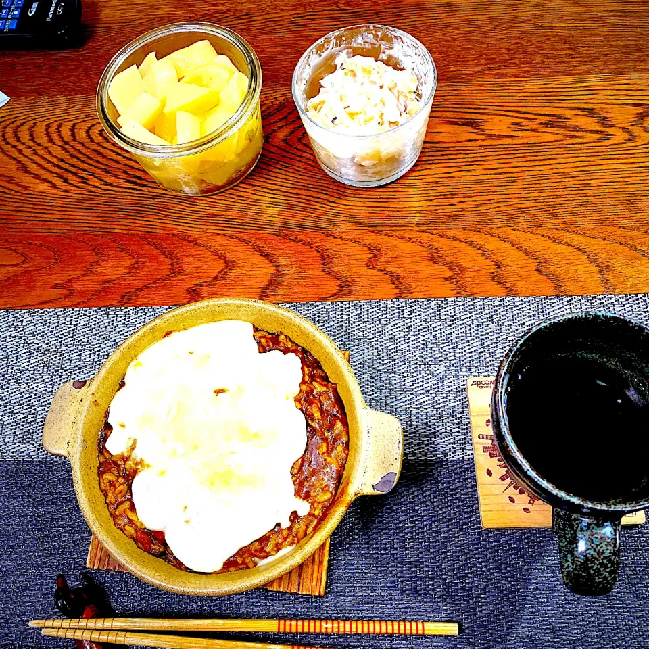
- Determine the physical width of the baked curry dish. [inches] Format: JSON
- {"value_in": 5.1}
- Tell me the actual length of the yellow striped chopstick at (259, 624). [inches] Format: JSON
- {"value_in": 8.7}
- For a two-finger grasp, how wide is the wooden coaster at (284, 583), in inches? Format: JSON
- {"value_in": 5.1}
- Would you mind estimating how wide the glass cup at (209, 149) is, in inches? Format: JSON
- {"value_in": 3.9}
